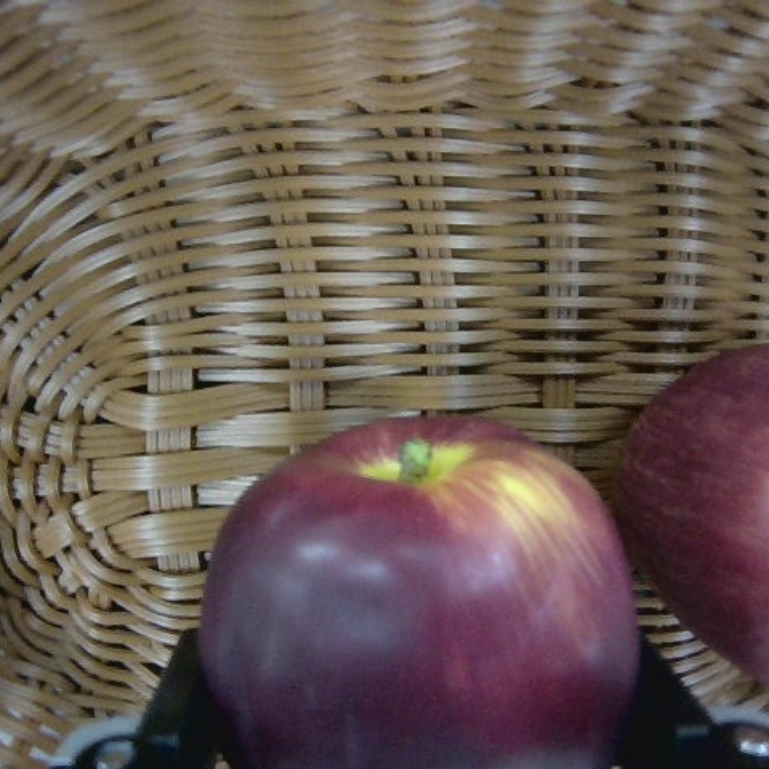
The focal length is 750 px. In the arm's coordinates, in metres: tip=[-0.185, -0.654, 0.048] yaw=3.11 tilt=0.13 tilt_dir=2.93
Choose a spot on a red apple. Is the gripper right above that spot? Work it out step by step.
Red apple: at (420, 604)
Where the gripper would land: (376, 581)
Error right in the image ≈ -0.005 m (as if seen from straight overhead; perspective puts the point's pixel right of the landing spot)
Error up in the image ≈ 0.029 m (as if seen from straight overhead; perspective puts the point's pixel below the landing spot)
Image right, in the arm's axes = (cos(yaw), sin(yaw)) = (cos(3.11), sin(3.11)) = (-1.000, 0.032)
Image up, in the arm's axes = (-sin(yaw), cos(yaw)) = (-0.032, -1.000)
Move = error right × image right + error up × image up = -0.005 × (-1.000, 0.032) + 0.029 × (-0.032, -1.000) = (0.004, -0.029) m
Target = tip + move = (-0.185, -0.654) + (0.004, -0.029) = (-0.181, -0.683) m
Length of the move = √(0.004² + (-0.029)²) = 0.029 m
Lined up (within 0.02 m)? 0.029 ≥ 0.02, so no
